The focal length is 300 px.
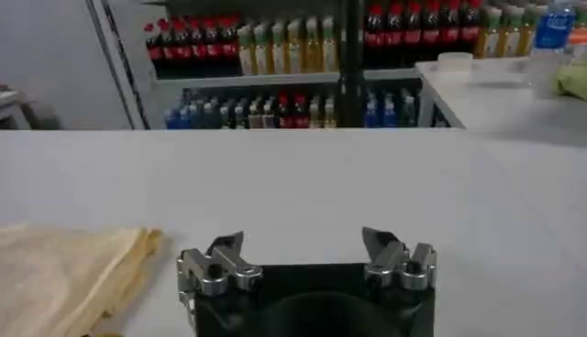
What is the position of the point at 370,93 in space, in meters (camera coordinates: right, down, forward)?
(0.338, -0.373, 1.404)

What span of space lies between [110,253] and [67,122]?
2.574 m

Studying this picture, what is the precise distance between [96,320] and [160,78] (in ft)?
4.414

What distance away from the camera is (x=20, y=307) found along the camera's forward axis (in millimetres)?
299

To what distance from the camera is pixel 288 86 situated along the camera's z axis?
58.90 inches

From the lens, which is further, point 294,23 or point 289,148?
point 294,23

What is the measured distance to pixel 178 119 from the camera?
149.7cm

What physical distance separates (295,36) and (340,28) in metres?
0.186

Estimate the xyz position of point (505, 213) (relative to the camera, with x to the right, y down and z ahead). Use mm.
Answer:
(254, 48, 366)

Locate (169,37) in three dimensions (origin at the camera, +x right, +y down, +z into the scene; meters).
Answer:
(-0.564, -0.606, 1.330)

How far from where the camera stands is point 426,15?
1.153 m

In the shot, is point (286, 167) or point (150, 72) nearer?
point (286, 167)

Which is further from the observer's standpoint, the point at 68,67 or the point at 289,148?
the point at 68,67

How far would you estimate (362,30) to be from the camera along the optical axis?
1.126m

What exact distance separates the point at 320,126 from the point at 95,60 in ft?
5.698

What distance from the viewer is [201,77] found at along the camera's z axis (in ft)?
4.464

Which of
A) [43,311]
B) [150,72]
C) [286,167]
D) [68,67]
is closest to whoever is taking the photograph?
[43,311]

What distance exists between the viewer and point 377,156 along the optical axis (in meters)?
0.513

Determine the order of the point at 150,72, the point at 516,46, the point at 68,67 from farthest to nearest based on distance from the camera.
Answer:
the point at 68,67 > the point at 150,72 > the point at 516,46

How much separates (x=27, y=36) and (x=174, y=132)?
224.3 cm

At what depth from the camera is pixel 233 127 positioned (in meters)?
1.488

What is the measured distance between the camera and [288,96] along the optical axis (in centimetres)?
143.5

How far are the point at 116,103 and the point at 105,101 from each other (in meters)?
0.076
